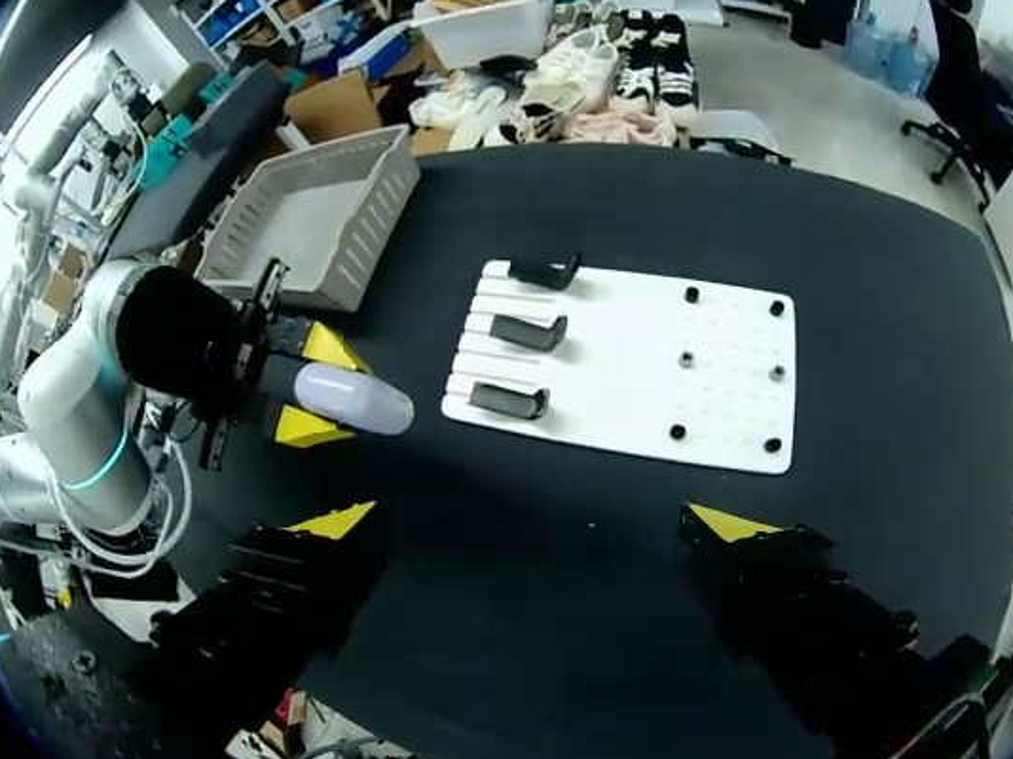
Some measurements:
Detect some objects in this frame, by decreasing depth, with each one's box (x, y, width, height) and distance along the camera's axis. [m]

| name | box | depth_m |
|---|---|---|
| cardboard box | [285, 70, 98, 74] | 1.170 |
| cardboard box | [412, 127, 39, 30] | 0.888 |
| white shoe | [525, 28, 93, 84] | 0.762 |
| white shoe | [484, 83, 100, 65] | 0.693 |
| black white sneaker | [653, 13, 47, 116] | 0.693 |
| white plastic bin | [197, 127, 222, 184] | 0.511 |
| white pegboard | [442, 260, 355, 214] | 0.314 |

